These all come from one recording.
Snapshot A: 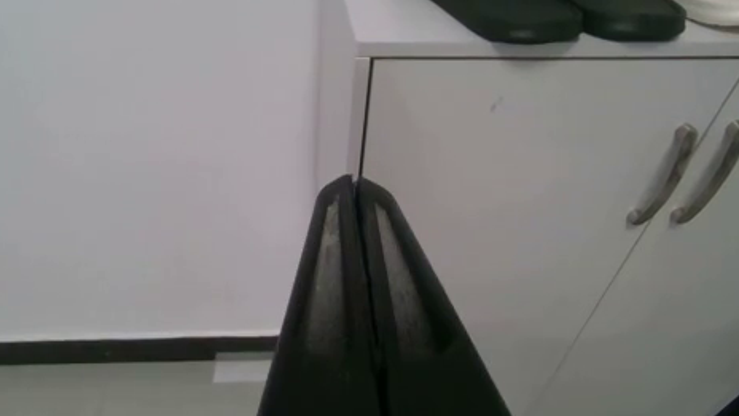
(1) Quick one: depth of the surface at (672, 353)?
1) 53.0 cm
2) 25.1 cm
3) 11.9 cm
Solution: 1) 53.0 cm
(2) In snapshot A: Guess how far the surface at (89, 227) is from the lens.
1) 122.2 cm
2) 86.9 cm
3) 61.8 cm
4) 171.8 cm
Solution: 3) 61.8 cm
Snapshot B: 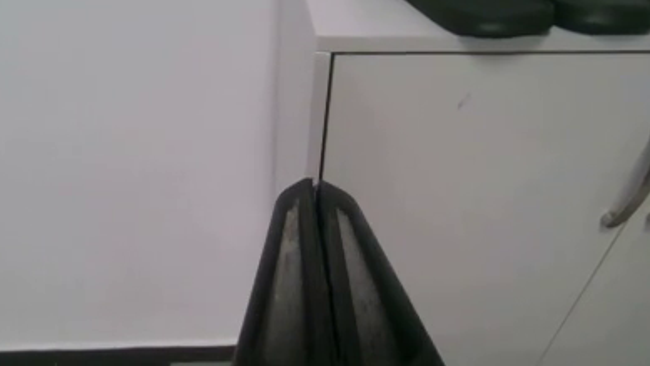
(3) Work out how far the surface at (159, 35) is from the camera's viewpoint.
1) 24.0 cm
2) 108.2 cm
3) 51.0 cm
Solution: 3) 51.0 cm
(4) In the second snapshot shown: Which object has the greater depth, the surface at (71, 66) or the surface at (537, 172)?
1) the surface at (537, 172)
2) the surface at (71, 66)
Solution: 2) the surface at (71, 66)
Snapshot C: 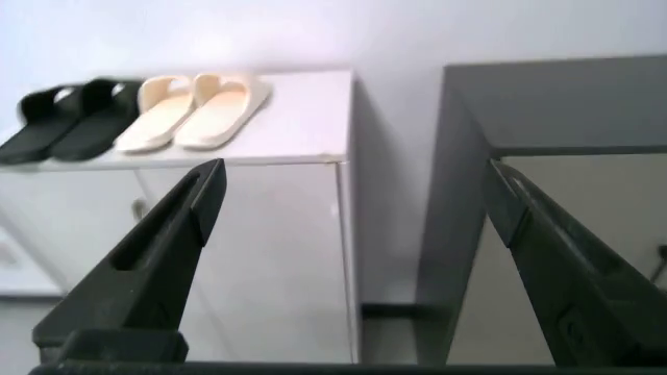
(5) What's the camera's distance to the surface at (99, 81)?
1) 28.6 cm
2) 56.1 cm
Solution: 2) 56.1 cm
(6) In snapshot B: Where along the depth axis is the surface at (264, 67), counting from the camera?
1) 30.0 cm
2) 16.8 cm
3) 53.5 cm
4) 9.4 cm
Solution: 3) 53.5 cm
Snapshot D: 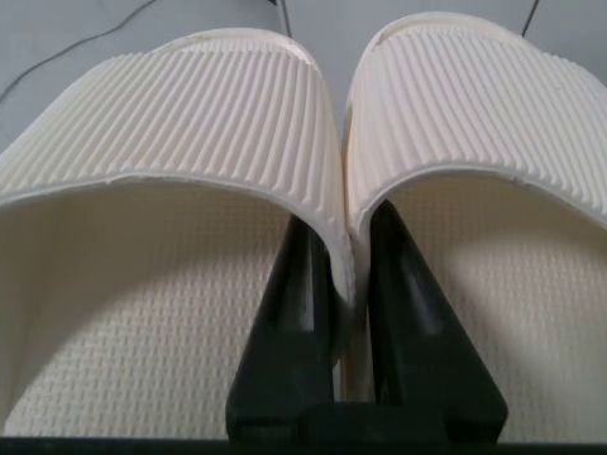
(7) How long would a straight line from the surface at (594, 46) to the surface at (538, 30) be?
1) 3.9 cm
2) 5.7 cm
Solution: 2) 5.7 cm
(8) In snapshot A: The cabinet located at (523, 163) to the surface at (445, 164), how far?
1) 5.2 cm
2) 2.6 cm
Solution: 1) 5.2 cm
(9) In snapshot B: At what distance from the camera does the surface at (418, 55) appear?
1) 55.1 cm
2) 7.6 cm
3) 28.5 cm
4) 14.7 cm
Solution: 3) 28.5 cm
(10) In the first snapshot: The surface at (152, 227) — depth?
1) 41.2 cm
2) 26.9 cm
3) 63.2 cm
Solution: 3) 63.2 cm
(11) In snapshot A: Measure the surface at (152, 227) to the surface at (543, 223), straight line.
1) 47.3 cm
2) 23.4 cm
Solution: 1) 47.3 cm
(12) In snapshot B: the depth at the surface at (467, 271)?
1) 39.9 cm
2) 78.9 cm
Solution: 1) 39.9 cm
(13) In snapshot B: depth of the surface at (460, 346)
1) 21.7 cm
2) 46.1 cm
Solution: 2) 46.1 cm
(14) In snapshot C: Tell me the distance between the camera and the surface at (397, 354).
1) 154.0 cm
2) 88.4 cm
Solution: 2) 88.4 cm
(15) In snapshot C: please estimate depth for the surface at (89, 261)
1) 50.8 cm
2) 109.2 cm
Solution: 1) 50.8 cm
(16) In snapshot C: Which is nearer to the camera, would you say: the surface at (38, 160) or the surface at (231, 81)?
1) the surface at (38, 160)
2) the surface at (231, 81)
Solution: 1) the surface at (38, 160)
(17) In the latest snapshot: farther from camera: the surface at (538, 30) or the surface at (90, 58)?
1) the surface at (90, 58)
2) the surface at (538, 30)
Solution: 1) the surface at (90, 58)
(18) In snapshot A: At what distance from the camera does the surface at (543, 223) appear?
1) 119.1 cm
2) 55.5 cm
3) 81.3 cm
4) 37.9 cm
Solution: 4) 37.9 cm
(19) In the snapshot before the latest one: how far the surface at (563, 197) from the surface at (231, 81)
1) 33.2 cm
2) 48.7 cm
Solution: 2) 48.7 cm
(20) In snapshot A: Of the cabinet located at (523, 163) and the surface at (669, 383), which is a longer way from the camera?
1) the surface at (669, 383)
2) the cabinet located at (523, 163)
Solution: 1) the surface at (669, 383)
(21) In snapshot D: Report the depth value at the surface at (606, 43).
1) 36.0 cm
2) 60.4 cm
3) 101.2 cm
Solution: 1) 36.0 cm
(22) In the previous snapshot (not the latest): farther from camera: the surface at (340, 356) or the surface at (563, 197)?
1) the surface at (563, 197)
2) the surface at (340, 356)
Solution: 2) the surface at (340, 356)
